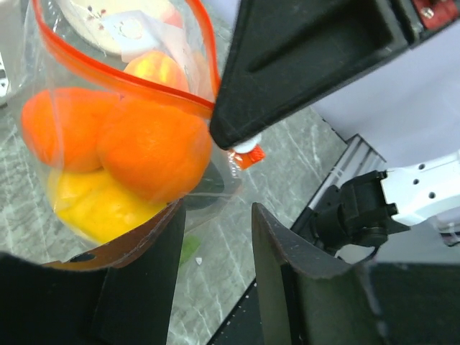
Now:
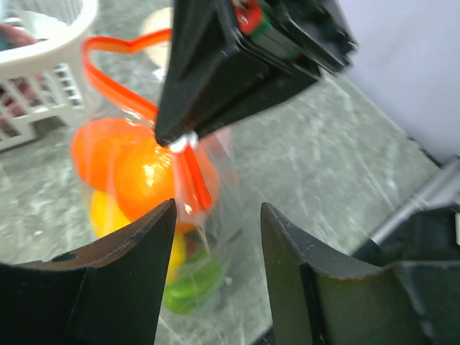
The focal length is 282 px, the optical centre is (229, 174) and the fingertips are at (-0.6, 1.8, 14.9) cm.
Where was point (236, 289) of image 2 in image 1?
[207, 266]
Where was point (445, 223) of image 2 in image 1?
[373, 188]
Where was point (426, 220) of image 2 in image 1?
[357, 187]
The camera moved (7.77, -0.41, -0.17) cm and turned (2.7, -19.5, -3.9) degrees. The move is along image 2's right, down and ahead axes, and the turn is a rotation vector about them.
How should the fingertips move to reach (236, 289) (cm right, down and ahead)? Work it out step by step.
Same point in image 1: (207, 266)
Lens distortion: small
Without the rotation = (207, 266) rotated by (-2.7, 19.5, 3.9) degrees = (298, 286)
Disparity in x = 298 - 236 = 62 px
Pixels from centre = 298 - 229 = 69 px
Depth = (focal length · move right - pixels from centre · move ahead) / disparity = (282 · 7.77 - 69 · (-0.17)) / 62 = (2191.14 - (-11.73)) / 62 = 2202.87 / 62 = 35.5 cm
Right of the camera = (x - centre x) · depth / focal length = (236 - 229) · 35.5 / 282 = 0.9 cm
Down from the camera = (y - centre y) · depth / focal length = (289 - 174) · 35.5 / 282 = 14.5 cm
From the fingertips = (right, down, depth) - fingertips = (0.9, 14.5, 35.5) - (-0.6, 1.8, 14.9) = (1.5, 12.7, 20.6) cm
If I closed now, would that point be between the fingertips? no
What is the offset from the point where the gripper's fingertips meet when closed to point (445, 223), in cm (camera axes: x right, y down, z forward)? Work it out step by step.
Same point in image 1: (373, 188)
Lens distortion: small
Without the rotation = (373, 188) rotated by (-2.7, 19.5, 3.9) degrees = (526, 224)
Disparity in x = 526 - 445 = 81 px
Pixels from centre = 526 - 229 = 297 px
Depth = (focal length · move right - pixels from centre · move ahead) / disparity = (282 · 7.77 - 297 · (-0.17)) / 81 = (2191.14 - (-50.49)) / 81 = 2241.63 / 81 = 27.7 cm
Right of the camera ≈ 21.6 cm
Down from the camera ≈ 4.9 cm
From the fingertips = (right, down, depth) - fingertips = (21.6, 4.9, 27.7) - (-0.6, 1.8, 14.9) = (22.2, 3.1, 12.8) cm
If I closed now, would that point be between the fingertips? no
